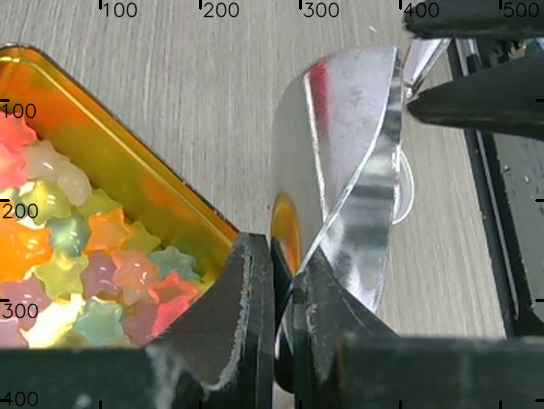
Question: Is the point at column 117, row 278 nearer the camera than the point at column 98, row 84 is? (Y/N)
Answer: Y

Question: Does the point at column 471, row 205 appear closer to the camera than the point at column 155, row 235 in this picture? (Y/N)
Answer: N

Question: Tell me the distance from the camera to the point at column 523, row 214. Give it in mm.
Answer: 497 millimetres

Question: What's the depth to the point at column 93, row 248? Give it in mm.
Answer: 260 millimetres

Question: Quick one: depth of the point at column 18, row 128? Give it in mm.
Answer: 264 millimetres

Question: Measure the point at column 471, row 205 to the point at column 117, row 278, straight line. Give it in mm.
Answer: 302 millimetres

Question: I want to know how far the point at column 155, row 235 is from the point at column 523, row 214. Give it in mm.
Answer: 347 millimetres

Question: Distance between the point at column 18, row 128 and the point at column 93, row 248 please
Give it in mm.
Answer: 63 millimetres

